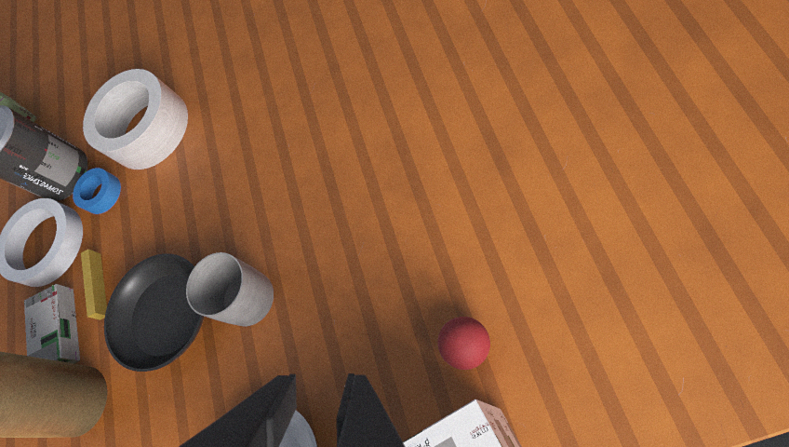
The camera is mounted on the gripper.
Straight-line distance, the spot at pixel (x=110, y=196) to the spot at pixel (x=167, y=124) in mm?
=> ~109 mm.
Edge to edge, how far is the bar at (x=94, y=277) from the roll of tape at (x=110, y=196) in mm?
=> ~53 mm.
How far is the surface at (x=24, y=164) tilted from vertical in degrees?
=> ~0 deg.
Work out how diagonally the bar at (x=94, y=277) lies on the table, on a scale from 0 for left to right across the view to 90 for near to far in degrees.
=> ~70 deg.
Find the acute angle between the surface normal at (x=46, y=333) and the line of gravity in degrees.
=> ~0 deg.
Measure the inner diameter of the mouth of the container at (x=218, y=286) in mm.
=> ~57 mm.
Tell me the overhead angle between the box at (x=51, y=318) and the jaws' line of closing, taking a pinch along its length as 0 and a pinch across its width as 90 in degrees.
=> ~70 deg.
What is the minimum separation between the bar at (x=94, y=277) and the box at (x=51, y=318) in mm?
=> ~30 mm.
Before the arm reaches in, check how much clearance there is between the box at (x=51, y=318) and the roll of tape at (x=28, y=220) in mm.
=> ~23 mm.
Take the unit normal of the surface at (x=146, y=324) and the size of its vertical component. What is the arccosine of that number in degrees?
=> ~0 deg.
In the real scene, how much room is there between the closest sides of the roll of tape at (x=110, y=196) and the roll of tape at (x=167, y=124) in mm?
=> ~16 mm.
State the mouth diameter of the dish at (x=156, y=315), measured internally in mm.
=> ~115 mm.
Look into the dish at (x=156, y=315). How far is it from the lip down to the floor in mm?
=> ~19 mm.
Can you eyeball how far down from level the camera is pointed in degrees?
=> ~62 deg.
